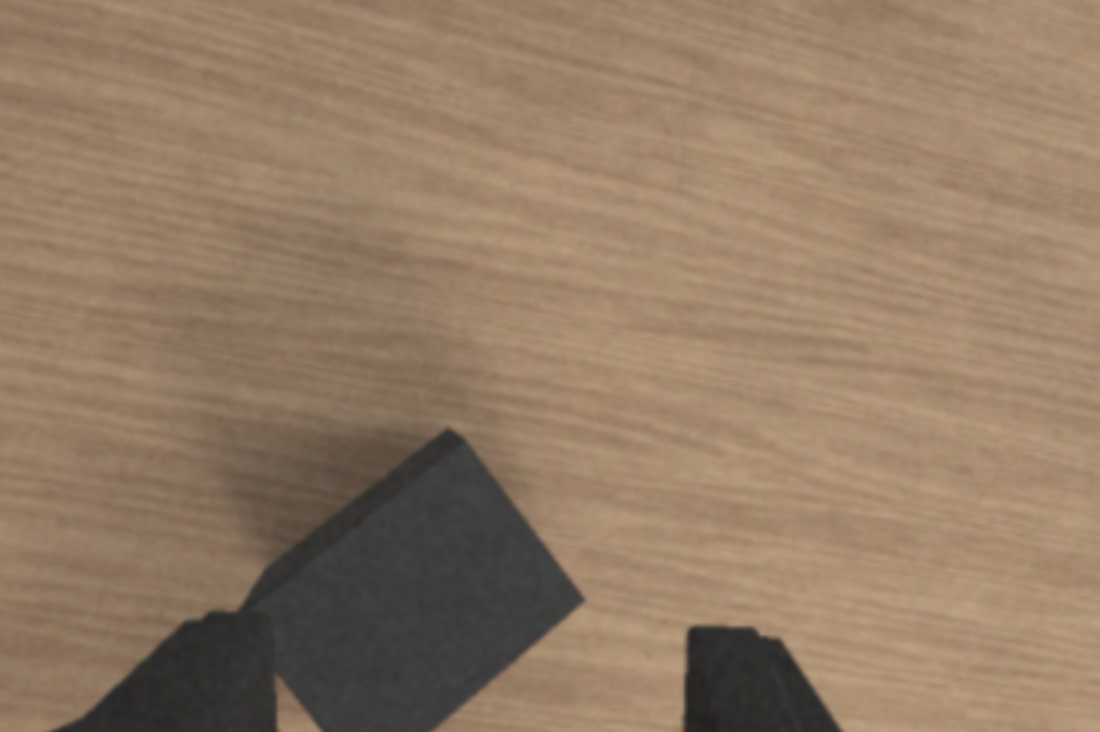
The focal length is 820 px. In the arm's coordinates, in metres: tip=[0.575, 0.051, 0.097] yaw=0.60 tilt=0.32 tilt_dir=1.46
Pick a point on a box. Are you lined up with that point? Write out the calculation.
Box: pixel (408, 603)
Spot straight below the gripper: (436, 558)
Error right in the image ≈ -0.005 m
Error up in the image ≈ -0.010 m
Image right, in the arm's axes = (cos(yaw), sin(yaw)) = (cos(0.60), sin(0.60)) = (0.825, 0.565)
Image up, in the arm's axes = (-sin(yaw), cos(yaw)) = (-0.565, 0.825)
Move = error right × image right + error up × image up = -0.005 × (0.825, 0.565) + (-0.010) × (-0.565, 0.825) = (0.002, -0.011) m
Target = tip + move = (0.575, 0.051) + (0.002, -0.011) = (0.577, 0.040) m
Distance to move = √(0.002² + (-0.011)²) = 0.011 m
Lined up (within 0.02 m)? 0.011 < 0.02, so yes
